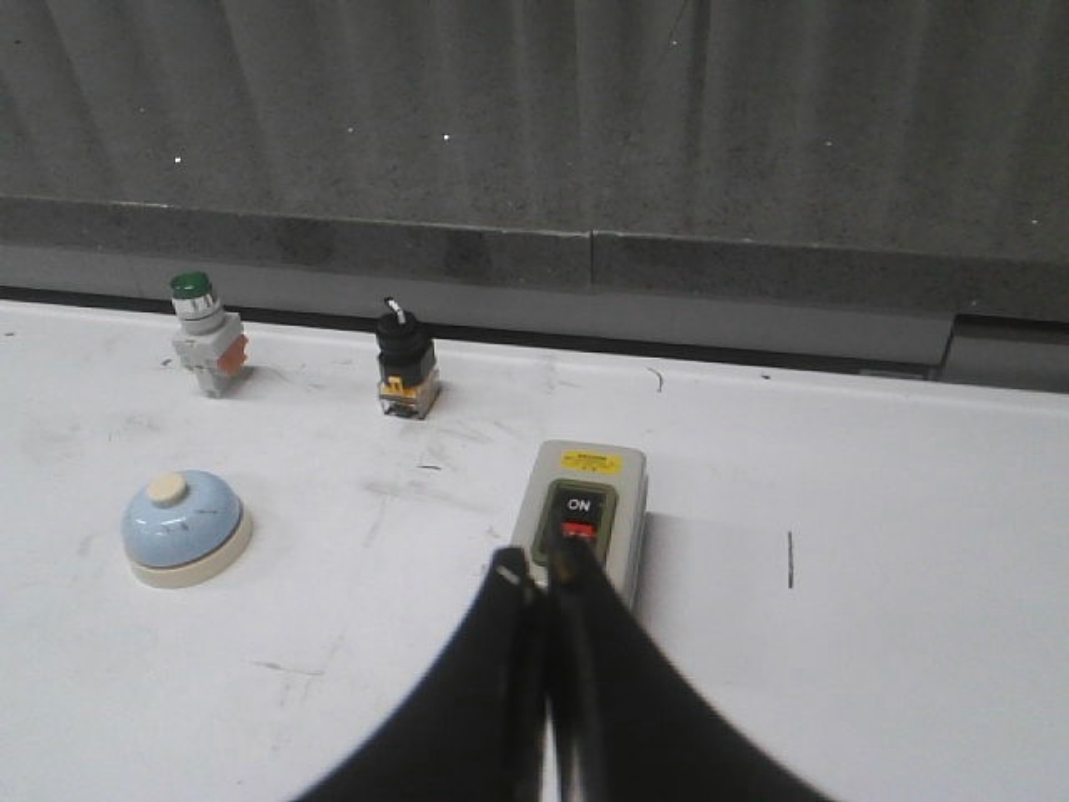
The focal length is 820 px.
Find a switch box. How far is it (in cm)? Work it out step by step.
Pixel: (585, 493)
Edges: (520, 511), (644, 529)
Apparent span = √((644 - 520)² + (529 - 511)²) = 125 px
Physical span ≈ 5.9 cm
Distance from the camera = focal length · physical span / apparent span = 820 · 5.9 / 125 = 38.7 cm
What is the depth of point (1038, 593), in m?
0.395
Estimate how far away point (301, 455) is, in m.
0.501
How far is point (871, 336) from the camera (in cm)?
52.7
